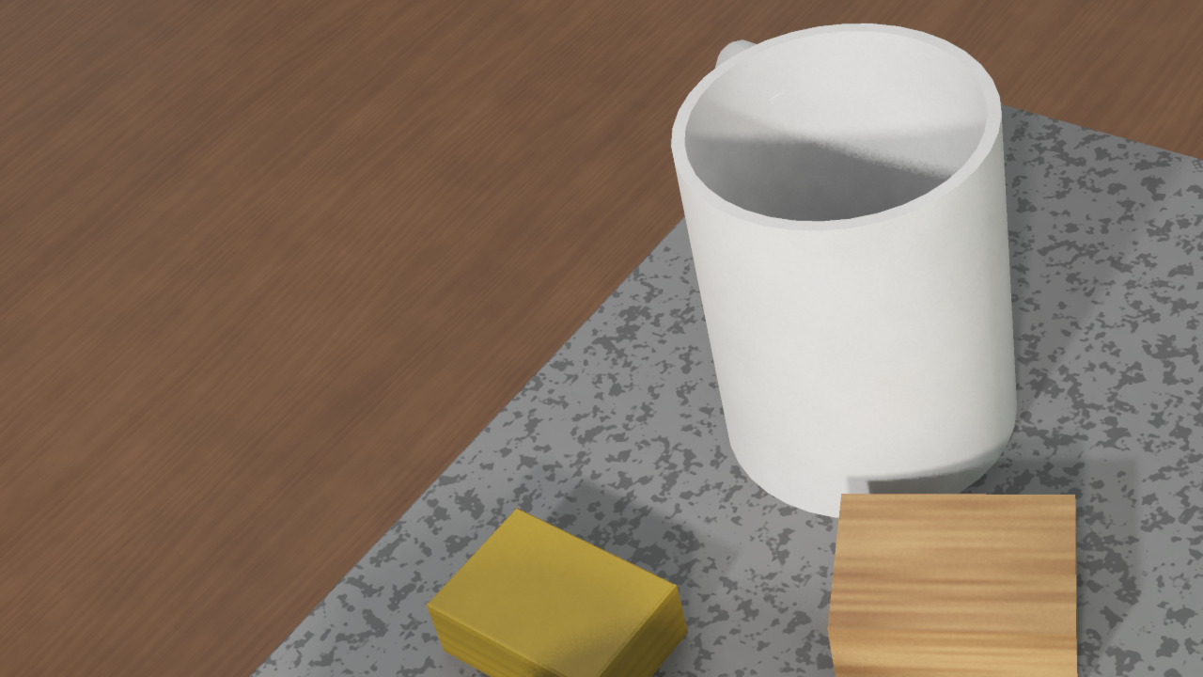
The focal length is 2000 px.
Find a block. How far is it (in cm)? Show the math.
Position in the image: (955, 586)
Edges: (832, 585), (1076, 585)
Apparent size = 1076 - 832 = 244 px
Physical size ≈ 5.2 cm
Distance from the camera = focal length * physical size / apparent size = 2000 * 5.2 / 244 = 42.6 cm
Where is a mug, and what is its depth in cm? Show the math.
Position in the image: (863, 300)
Edges: (816, 27), (908, 493)
Apparent size = sqrt((908 - 816)^2 + (493 - 27)^2) = 475 px
Physical size ≈ 11.2 cm
Distance from the camera = focal length * physical size / apparent size = 2000 * 11.2 / 475 = 47.2 cm
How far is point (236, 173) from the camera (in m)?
2.001
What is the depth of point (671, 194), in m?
1.855
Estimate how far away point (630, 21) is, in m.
2.068
